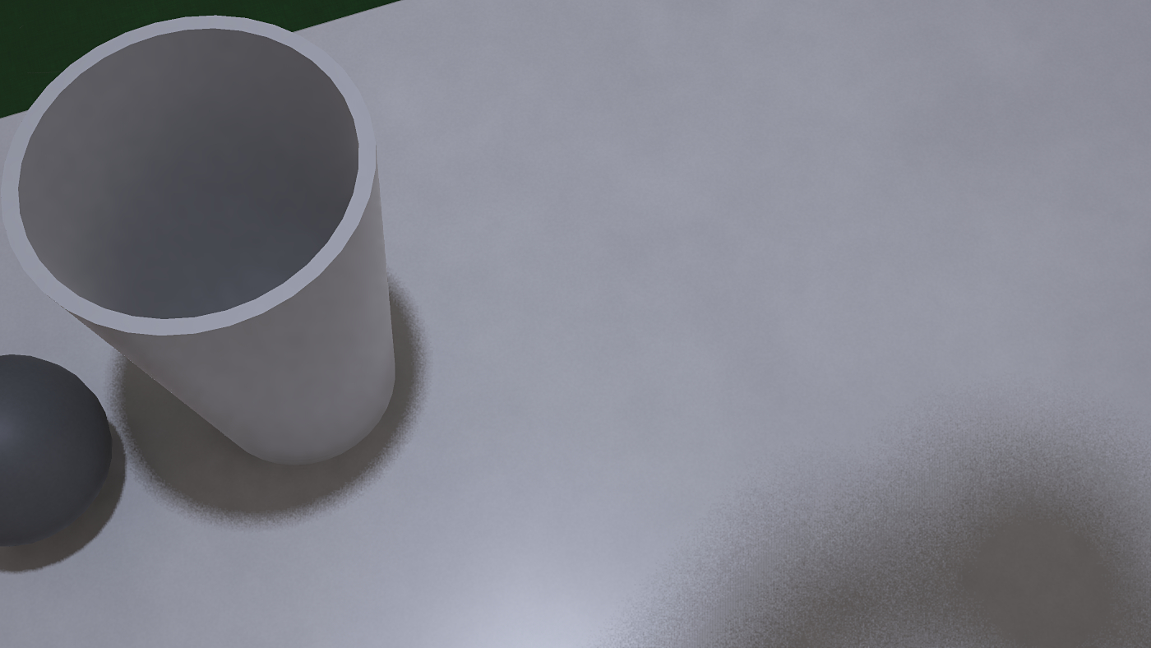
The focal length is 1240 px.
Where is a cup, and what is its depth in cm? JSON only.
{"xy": [216, 221], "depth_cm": 27.8}
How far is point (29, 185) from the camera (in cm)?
22.0
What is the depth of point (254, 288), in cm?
30.3
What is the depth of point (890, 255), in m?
0.322
